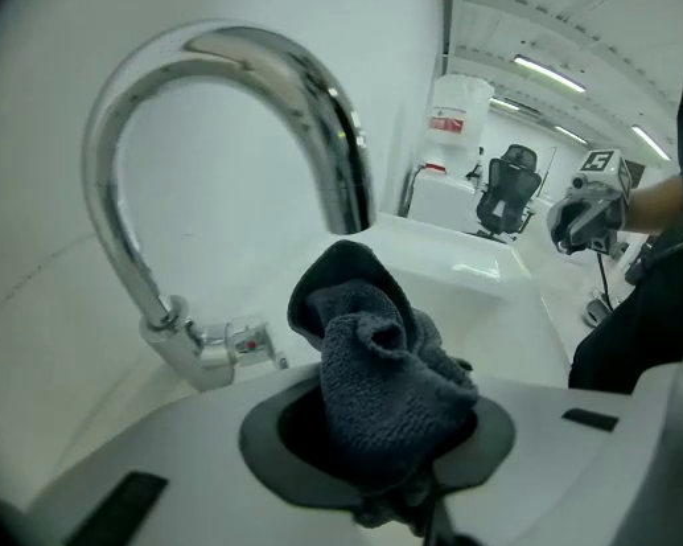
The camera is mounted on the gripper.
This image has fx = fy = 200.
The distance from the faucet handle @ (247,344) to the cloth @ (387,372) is 14.6 cm.
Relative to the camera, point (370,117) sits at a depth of 48.0 cm.
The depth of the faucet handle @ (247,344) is 17.1 cm.
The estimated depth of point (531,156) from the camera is 102.8 cm.
